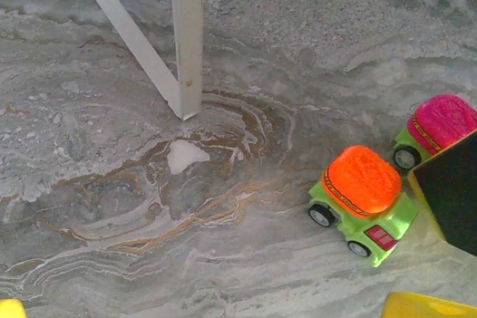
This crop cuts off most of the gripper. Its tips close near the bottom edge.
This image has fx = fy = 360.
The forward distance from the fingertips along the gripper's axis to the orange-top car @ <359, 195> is 6 cm.
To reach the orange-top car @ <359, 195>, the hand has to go right.
